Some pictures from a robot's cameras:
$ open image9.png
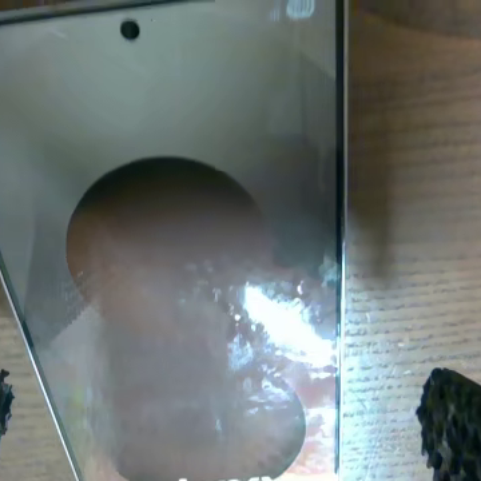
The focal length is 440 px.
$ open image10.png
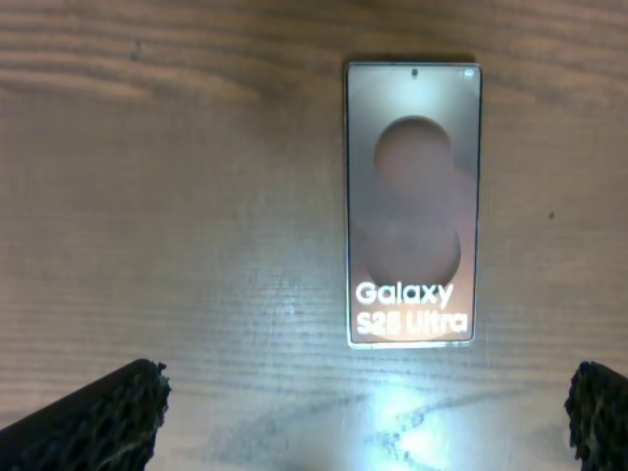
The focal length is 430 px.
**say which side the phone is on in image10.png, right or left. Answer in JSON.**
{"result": "right"}

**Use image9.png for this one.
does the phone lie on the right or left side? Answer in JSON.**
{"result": "left"}

